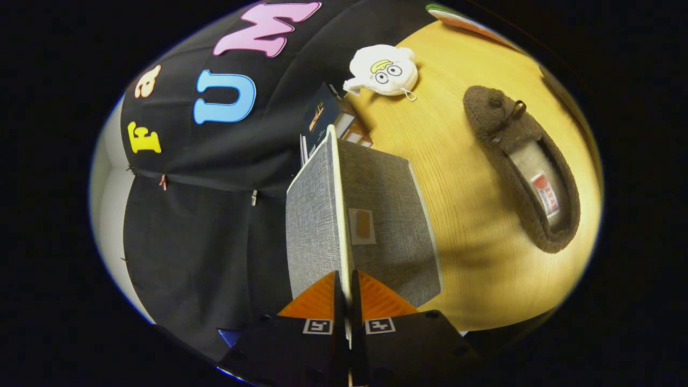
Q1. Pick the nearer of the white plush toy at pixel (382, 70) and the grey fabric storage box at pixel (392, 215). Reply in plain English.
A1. Of the white plush toy at pixel (382, 70) and the grey fabric storage box at pixel (392, 215), the lower depth value goes to the grey fabric storage box.

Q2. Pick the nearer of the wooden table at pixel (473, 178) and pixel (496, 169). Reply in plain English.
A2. Of the wooden table at pixel (473, 178) and pixel (496, 169), the lower depth value goes to pixel (496, 169).

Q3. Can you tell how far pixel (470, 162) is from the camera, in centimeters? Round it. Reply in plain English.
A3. From where the picture was taken, pixel (470, 162) is about 21 cm away.

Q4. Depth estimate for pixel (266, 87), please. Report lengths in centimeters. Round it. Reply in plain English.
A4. The camera is separated from pixel (266, 87) by 51 cm.

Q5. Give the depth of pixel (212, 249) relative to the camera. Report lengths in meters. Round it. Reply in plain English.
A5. From where the picture was taken, pixel (212, 249) is about 0.73 m away.

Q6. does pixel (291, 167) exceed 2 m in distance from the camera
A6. no

